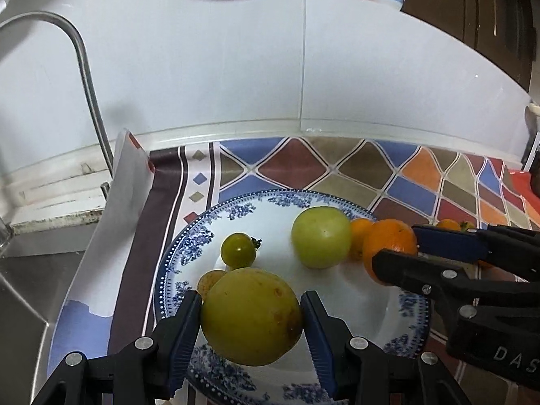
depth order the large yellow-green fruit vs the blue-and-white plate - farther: The blue-and-white plate
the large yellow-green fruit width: 2 inches
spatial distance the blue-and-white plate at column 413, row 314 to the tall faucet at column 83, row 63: 13 inches
